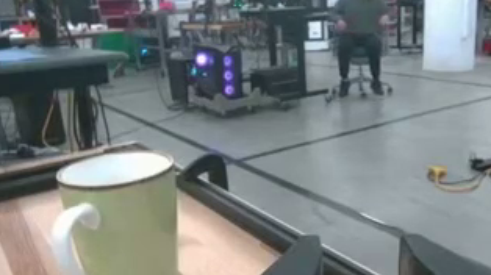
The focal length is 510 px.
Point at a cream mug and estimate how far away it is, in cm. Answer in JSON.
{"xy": [116, 222], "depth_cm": 39.8}
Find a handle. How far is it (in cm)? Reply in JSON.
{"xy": [82, 214], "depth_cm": 38.5}
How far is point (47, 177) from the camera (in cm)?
74.2
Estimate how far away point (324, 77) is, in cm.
541.5
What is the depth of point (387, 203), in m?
2.680
